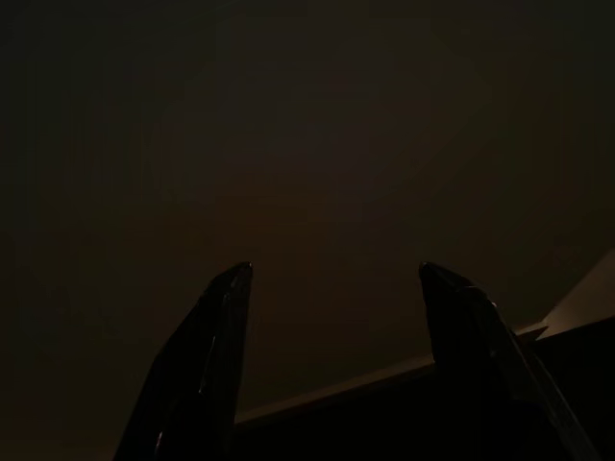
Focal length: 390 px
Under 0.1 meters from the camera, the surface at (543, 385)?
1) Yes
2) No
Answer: 1
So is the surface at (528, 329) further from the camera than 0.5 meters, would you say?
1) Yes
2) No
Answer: 1
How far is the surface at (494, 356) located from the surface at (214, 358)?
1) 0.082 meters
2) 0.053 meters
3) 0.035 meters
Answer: 2
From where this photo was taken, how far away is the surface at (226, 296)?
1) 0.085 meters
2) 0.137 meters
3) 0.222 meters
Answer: 1
